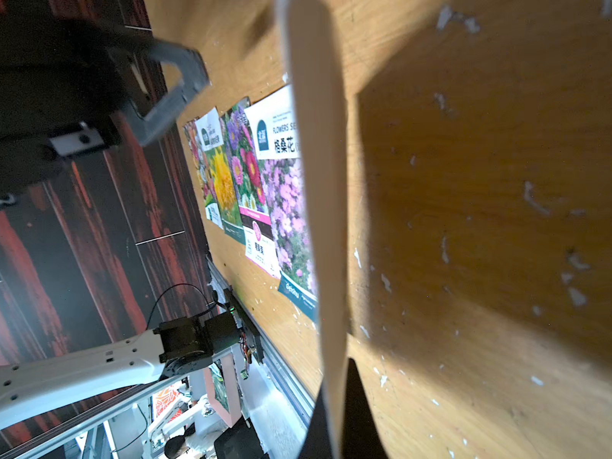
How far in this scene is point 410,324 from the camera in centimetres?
13.1

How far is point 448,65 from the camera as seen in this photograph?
8.4 cm

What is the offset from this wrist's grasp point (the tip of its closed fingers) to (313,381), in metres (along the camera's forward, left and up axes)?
(0.192, 0.001, -0.107)

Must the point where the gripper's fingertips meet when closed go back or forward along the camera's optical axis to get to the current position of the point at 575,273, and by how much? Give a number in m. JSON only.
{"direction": "back", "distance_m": 0.027}

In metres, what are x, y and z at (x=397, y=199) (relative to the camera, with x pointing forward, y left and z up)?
(0.118, -0.044, 0.013)

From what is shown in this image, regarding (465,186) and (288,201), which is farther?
(288,201)

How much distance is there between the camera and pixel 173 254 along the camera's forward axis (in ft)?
2.497

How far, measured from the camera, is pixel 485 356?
0.098 metres

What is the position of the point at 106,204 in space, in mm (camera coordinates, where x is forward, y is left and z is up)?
(663, 467, 56)

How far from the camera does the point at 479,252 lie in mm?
90

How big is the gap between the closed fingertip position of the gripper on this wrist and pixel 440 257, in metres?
0.062

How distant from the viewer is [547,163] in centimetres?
6.7

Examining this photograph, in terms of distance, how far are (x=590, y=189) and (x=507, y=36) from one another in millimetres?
46

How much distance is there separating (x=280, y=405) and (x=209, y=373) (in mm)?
650

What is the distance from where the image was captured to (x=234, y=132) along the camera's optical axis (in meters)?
0.294

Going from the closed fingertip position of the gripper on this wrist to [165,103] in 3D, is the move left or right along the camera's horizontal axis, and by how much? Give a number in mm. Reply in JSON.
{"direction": "left", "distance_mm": 96}

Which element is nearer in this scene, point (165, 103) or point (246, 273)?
point (165, 103)

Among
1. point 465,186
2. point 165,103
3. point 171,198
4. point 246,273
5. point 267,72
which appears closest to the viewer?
point 465,186

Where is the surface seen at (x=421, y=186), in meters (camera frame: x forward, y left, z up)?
(0.105, -0.050, 0.017)

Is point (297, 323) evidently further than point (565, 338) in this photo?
Yes

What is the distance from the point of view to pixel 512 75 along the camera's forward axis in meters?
0.069

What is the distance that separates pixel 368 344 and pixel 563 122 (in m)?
0.149

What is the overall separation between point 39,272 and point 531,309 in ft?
2.817

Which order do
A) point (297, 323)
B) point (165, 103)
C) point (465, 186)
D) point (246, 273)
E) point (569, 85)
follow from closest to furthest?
point (569, 85)
point (465, 186)
point (165, 103)
point (297, 323)
point (246, 273)

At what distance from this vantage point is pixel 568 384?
0.076 metres

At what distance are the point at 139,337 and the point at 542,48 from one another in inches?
21.15

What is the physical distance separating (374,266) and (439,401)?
0.072 meters
